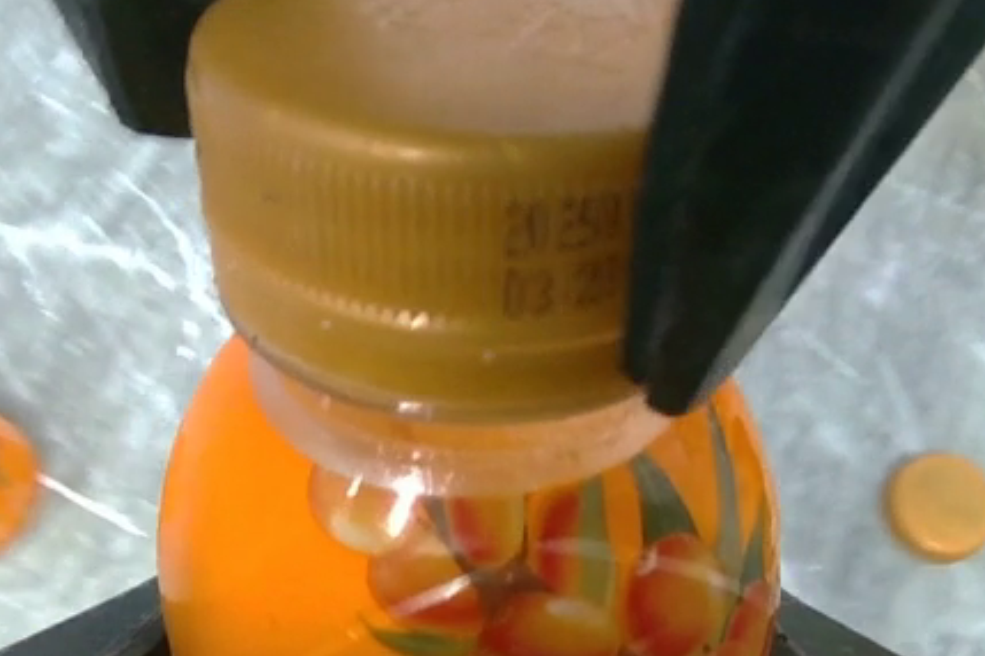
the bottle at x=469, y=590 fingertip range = 84 mm
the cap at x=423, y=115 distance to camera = 48 mm
